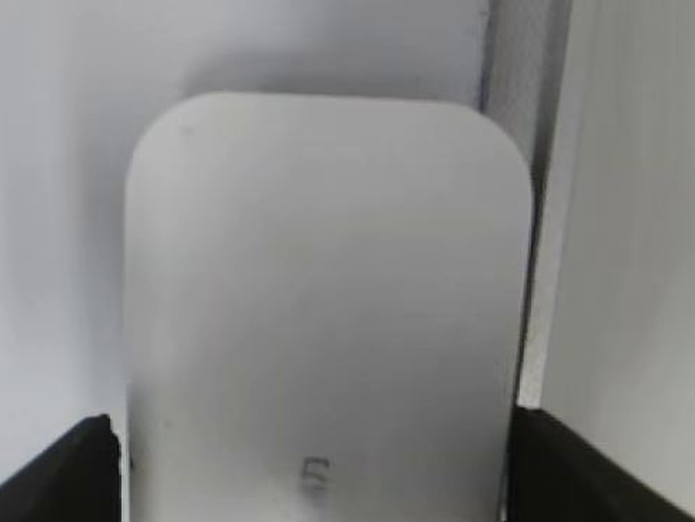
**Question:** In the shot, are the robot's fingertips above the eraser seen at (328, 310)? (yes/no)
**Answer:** No

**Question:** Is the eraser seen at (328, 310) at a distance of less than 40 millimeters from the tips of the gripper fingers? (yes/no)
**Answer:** Yes

